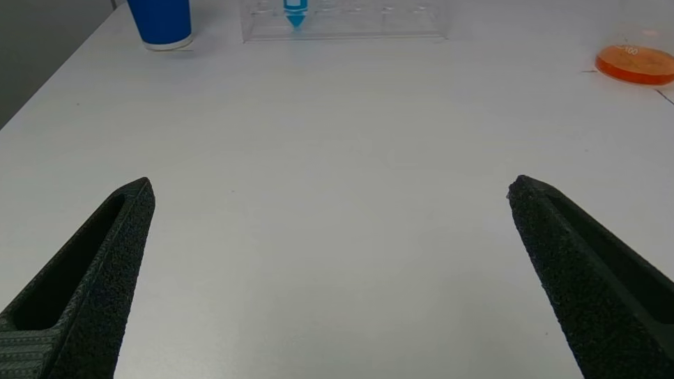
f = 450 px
Q: Find the distance between the point at column 244, row 167 and the camera. Give it in inches. Reply in plain English.
A: Looking through the camera, the point at column 244, row 167 is about 13.8 inches away.
Q: Find the distance between the point at column 469, row 367 and the camera. Give it in inches. Reply in plain English.
A: Looking through the camera, the point at column 469, row 367 is about 9.0 inches away.
Q: Find the distance between the point at column 642, row 284 and the camera. Give it in inches. Reply in plain English.
A: Looking through the camera, the point at column 642, row 284 is about 3.4 inches away.
Q: Find the distance between the point at column 359, row 261 and the camera. Give it in inches. Reply in plain English.
A: Looking through the camera, the point at column 359, row 261 is about 11.0 inches away.
Q: Find the distance between the point at column 408, row 318 and the camera. Give it in inches. Reply in plain English.
A: Looking through the camera, the point at column 408, row 318 is about 9.8 inches away.
Q: Find the distance between the point at column 429, row 136 and the camera. Give it in inches. Reply in plain English.
A: Looking through the camera, the point at column 429, row 136 is about 15.2 inches away.
